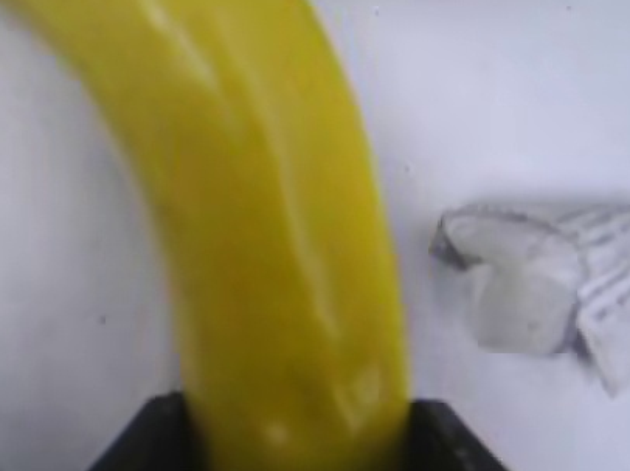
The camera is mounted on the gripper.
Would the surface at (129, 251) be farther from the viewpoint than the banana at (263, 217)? yes
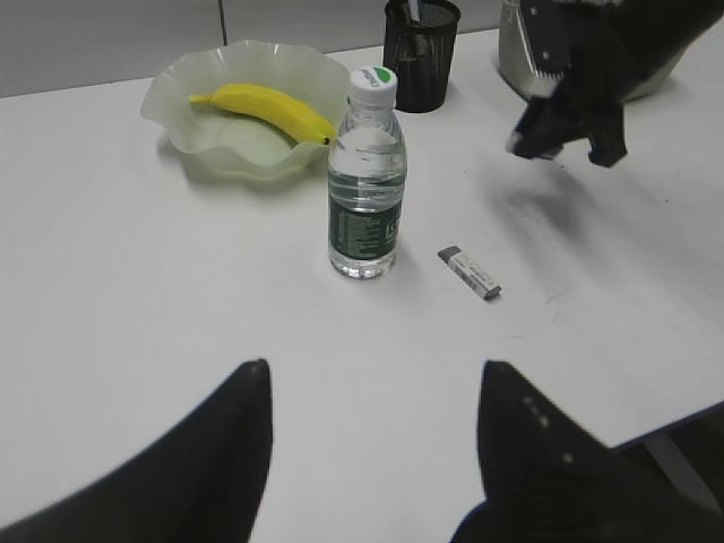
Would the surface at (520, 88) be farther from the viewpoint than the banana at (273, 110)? yes
